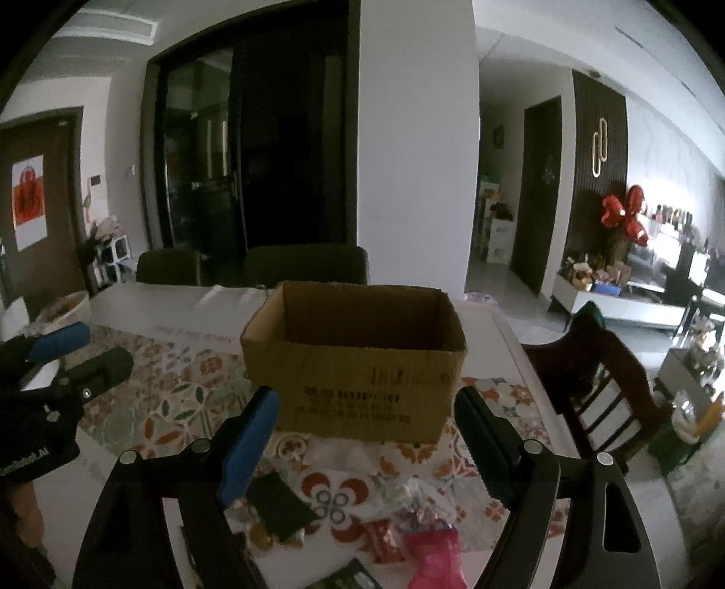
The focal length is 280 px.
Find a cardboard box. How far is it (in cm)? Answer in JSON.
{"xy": [363, 363], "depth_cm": 26.0}
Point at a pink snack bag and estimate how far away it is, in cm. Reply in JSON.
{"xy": [444, 547], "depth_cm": 18.6}
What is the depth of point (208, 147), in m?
1.319
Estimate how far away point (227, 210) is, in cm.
151.4
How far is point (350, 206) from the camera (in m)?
1.329
